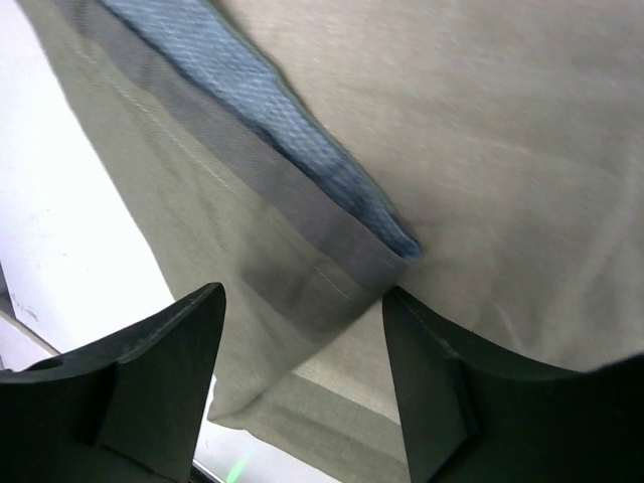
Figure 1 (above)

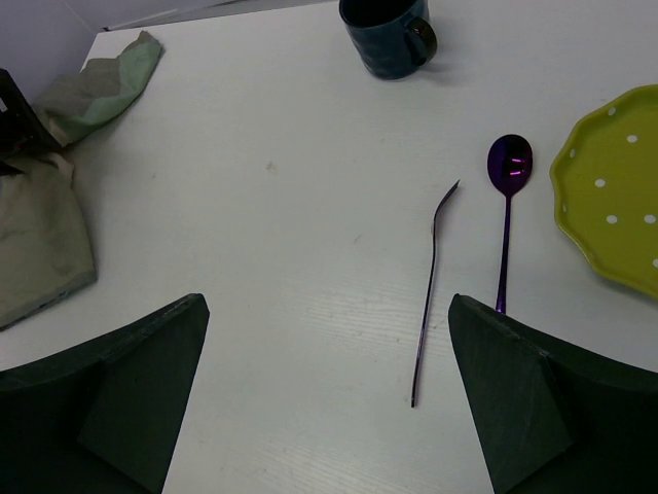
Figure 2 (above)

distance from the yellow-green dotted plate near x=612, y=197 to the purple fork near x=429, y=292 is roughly 173 mm
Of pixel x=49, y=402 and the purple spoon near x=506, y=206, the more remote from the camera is the purple spoon near x=506, y=206.
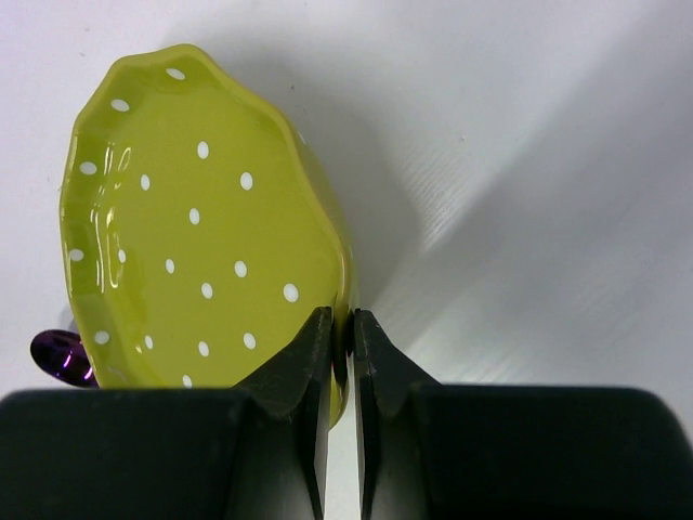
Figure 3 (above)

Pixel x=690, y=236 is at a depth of 153 mm.
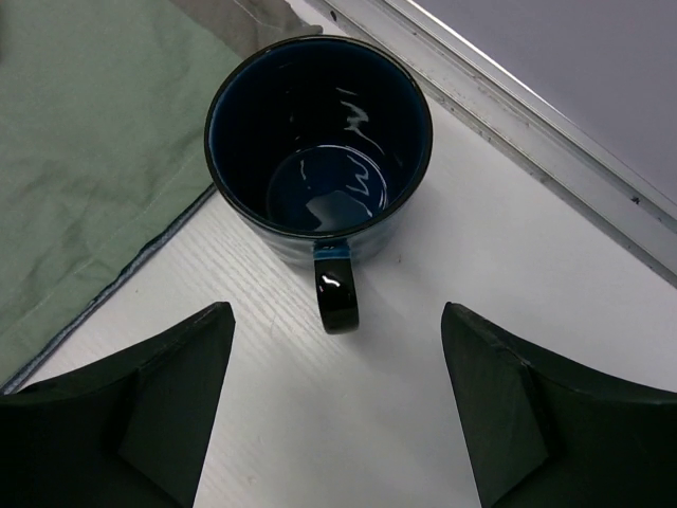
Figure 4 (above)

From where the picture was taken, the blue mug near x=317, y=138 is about 230 mm away.
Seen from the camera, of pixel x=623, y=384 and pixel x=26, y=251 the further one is pixel x=26, y=251.
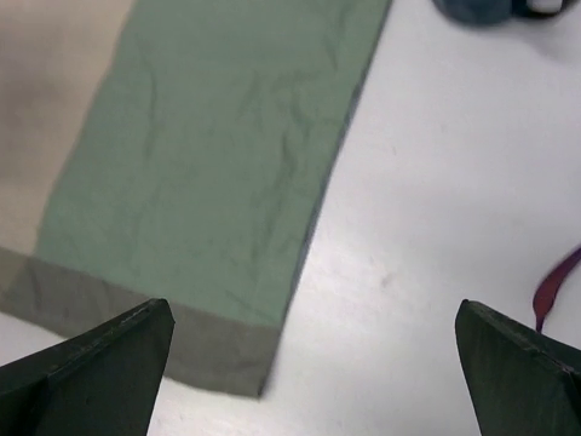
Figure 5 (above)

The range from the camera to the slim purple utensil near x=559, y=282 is 298 mm.
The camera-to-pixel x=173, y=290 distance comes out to 344 mm.
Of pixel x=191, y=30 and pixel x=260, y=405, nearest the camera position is pixel x=260, y=405.
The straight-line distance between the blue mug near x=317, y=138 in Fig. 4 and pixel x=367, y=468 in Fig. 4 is 175 mm.
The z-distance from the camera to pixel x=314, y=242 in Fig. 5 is 338 mm.
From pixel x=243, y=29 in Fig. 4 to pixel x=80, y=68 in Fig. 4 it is 107 mm.
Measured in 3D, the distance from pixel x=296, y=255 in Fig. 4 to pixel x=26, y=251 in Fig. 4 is 163 mm.
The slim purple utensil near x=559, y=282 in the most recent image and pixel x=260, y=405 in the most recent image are 214 mm apart.
